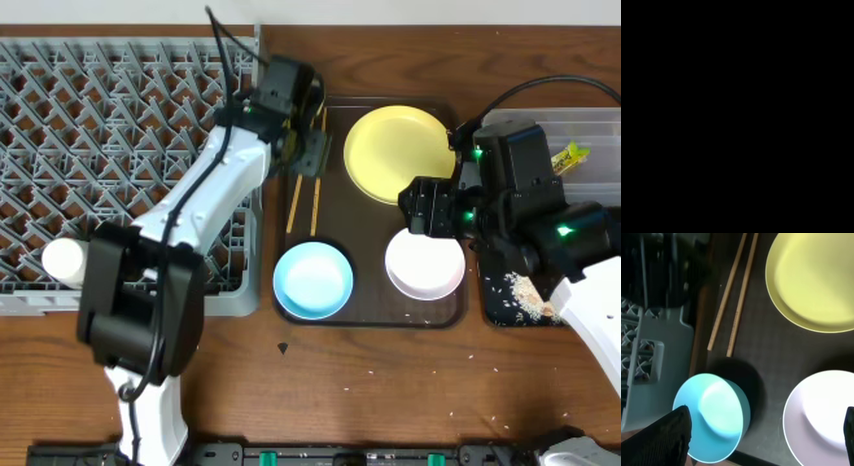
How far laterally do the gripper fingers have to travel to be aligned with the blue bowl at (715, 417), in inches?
left: 3.1 inches

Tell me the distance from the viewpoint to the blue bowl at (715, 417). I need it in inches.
13.1 inches

